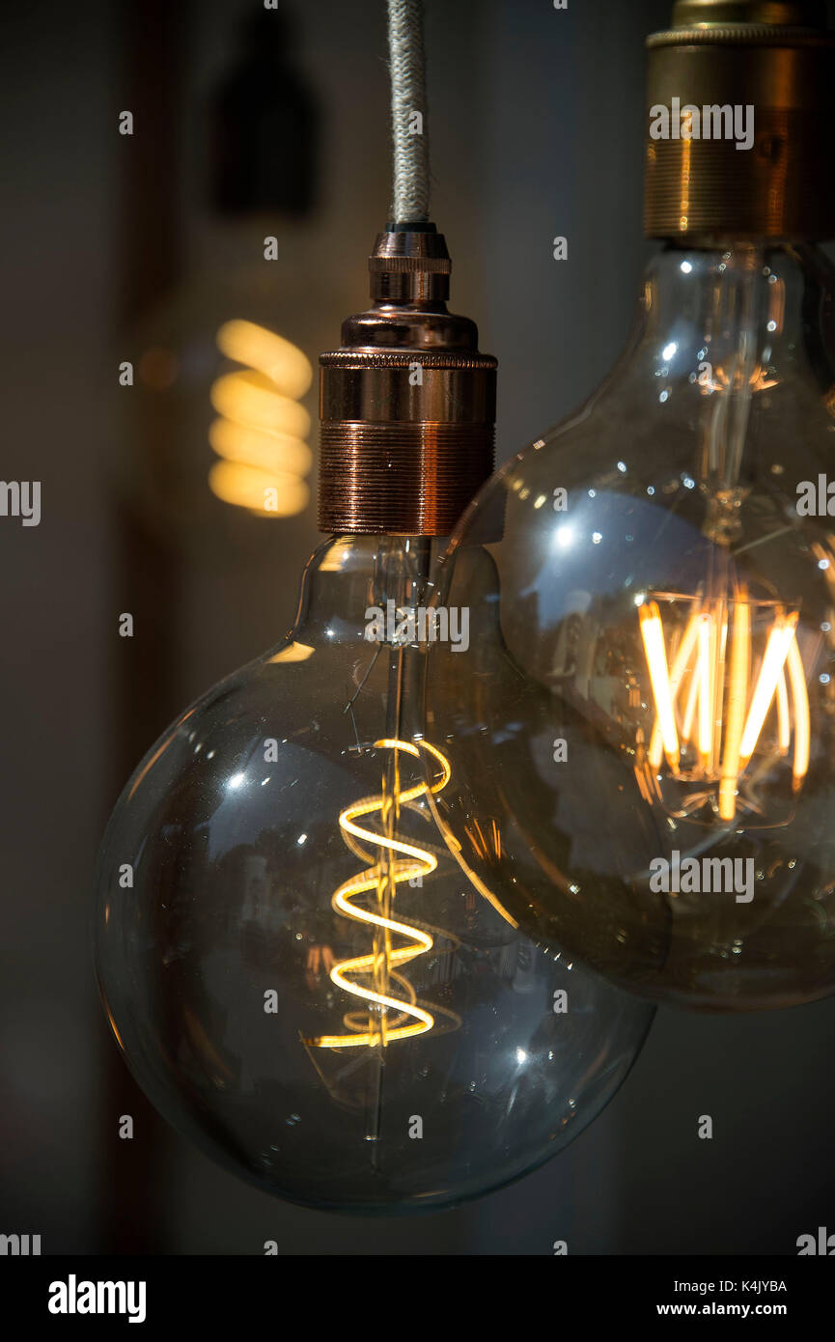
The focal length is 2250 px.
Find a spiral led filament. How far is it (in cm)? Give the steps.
Position in the image: (381, 922)
Endpoints: (374, 1043), (401, 742)
Size in the image = √((401 - 374)² + (1043 - 742)²) = 302 px
Actual size ≈ 6.7 cm
Depth = focal length × actual size / size in the image = 2250 × 6.7 / 302 = 49.9 cm
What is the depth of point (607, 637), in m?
0.414
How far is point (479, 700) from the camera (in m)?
0.444
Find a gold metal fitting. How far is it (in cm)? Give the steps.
Position in the image: (405, 399)
Endpoints: (392, 533), (419, 227)
Size in the image = √((419 - 392)² + (533 - 227)²) = 307 px
Actual size ≈ 6.9 cm
Depth = focal length × actual size / size in the image = 2250 × 6.9 / 307 = 50.6 cm
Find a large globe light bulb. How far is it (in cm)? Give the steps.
Position in the image: (346, 850)
Endpoints: (339, 1205), (385, 233)
Size in the image = √((385 - 339)² + (1205 - 233)²) = 973 px
Actual size ≈ 21.9 cm
Depth = focal length × actual size / size in the image = 2250 × 21.9 / 973 = 50.6 cm
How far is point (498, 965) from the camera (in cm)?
50.5
